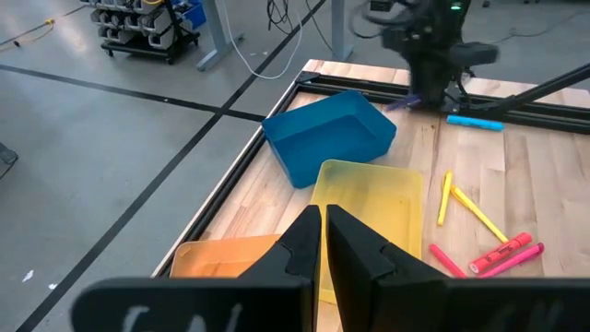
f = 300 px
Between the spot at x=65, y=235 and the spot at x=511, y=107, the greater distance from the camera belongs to the spot at x=65, y=235.
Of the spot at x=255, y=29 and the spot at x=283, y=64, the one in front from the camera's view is the spot at x=283, y=64.
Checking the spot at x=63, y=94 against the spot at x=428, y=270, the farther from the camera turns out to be the spot at x=63, y=94.
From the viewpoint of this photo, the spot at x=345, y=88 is 0.84 m away.
